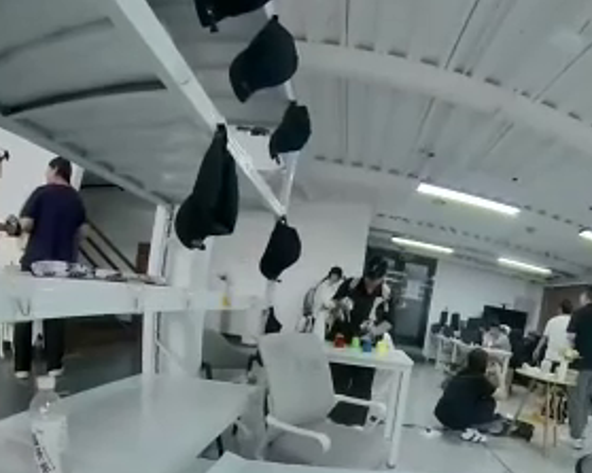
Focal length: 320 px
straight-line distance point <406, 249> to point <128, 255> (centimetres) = 387
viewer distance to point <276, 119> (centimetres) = 165
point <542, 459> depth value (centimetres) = 172
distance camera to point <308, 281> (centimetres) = 488
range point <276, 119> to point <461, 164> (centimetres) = 258
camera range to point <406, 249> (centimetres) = 443
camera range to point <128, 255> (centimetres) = 470
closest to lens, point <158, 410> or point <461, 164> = point <158, 410>
